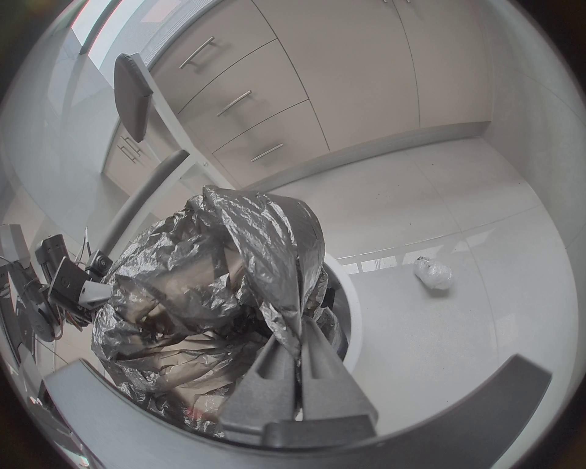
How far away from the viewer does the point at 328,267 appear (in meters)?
0.190

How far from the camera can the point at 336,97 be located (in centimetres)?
40.8

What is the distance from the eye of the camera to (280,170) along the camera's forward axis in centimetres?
67.0

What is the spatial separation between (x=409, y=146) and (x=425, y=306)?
659mm

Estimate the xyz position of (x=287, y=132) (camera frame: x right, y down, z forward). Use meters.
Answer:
(-0.020, -0.378, 0.526)

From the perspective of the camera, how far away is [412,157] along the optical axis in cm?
52.3

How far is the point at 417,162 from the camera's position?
49.9 cm

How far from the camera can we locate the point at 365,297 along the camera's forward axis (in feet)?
1.179

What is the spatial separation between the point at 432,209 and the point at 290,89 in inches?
22.97

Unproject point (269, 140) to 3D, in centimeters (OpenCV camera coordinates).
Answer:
(-9.5, -36.1, 55.7)

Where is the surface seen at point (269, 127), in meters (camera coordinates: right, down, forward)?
(-0.089, -0.391, 0.512)

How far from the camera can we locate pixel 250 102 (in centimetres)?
43.3

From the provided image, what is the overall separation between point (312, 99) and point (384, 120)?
26.9 cm

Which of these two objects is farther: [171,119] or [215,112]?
[215,112]

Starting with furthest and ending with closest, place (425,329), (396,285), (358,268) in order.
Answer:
(358,268) → (396,285) → (425,329)

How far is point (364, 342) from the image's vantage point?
0.990ft

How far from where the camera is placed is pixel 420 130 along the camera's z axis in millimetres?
463

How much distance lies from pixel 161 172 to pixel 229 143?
0.350 m

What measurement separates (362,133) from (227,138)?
523 mm

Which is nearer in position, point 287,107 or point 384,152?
point 287,107

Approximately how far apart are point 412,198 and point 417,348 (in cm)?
43.3

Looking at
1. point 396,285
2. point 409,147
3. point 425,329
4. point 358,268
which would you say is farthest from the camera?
point 409,147

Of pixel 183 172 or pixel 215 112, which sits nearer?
pixel 183 172
